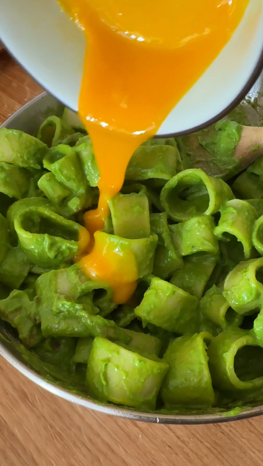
From where the picture was taken, the green pasta near (124, 375) is about 28cm away.
